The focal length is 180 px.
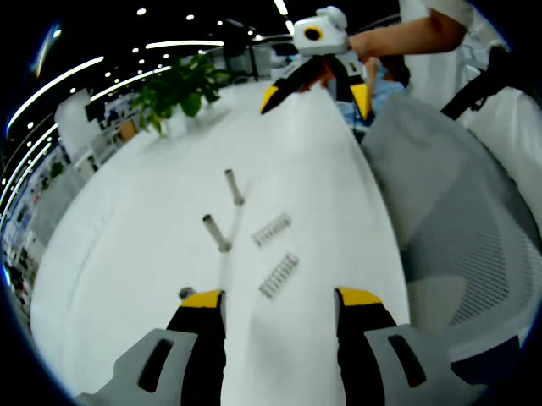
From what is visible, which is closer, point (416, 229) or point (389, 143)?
point (416, 229)

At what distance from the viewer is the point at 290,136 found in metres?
0.408

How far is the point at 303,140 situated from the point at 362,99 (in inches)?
9.15

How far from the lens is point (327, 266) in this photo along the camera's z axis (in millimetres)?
182

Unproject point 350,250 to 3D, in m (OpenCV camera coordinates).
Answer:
(0.085, 0.050, 0.190)

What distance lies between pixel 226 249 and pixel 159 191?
0.233 metres

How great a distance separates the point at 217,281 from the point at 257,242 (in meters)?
0.066

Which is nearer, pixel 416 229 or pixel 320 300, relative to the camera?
pixel 320 300

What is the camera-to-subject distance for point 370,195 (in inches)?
9.67

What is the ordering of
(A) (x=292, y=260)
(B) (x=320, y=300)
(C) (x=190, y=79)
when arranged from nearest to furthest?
(B) (x=320, y=300) → (A) (x=292, y=260) → (C) (x=190, y=79)

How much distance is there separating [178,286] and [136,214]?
8.20 inches

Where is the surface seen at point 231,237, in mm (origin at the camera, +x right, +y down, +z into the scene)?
(-58, 39, 224)

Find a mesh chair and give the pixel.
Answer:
(457, 211)

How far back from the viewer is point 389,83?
66.0 centimetres

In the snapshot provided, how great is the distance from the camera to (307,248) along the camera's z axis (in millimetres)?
201

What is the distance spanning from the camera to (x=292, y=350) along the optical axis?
0.408 ft

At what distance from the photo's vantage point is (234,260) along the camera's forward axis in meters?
0.200

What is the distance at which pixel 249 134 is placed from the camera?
451 millimetres
